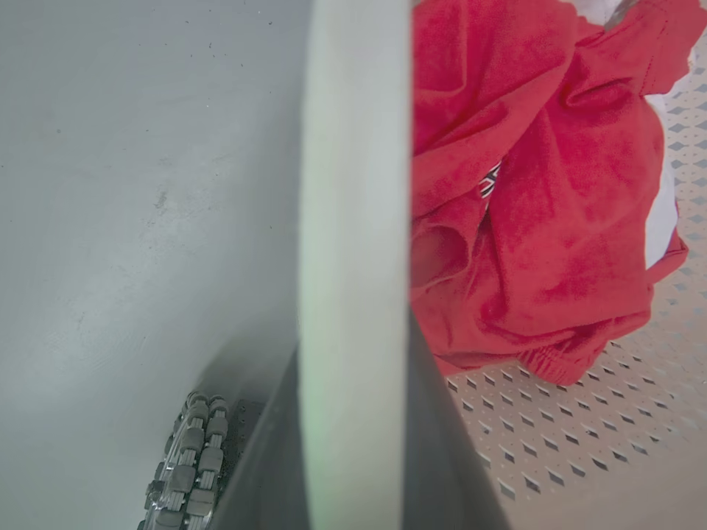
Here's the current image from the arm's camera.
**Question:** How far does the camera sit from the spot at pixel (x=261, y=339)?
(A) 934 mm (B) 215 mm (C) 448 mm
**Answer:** (C) 448 mm

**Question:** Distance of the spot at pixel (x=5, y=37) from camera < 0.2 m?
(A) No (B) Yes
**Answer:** (A) No

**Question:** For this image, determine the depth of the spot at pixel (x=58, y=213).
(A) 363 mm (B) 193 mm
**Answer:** (A) 363 mm

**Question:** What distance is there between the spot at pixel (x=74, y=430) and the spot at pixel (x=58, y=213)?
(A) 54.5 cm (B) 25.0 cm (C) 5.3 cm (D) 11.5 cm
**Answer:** (B) 25.0 cm

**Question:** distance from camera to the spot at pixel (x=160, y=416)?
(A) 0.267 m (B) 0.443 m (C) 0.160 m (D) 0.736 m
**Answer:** (B) 0.443 m

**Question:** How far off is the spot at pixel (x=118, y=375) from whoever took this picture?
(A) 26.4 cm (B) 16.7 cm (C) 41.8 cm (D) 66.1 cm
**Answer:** (C) 41.8 cm

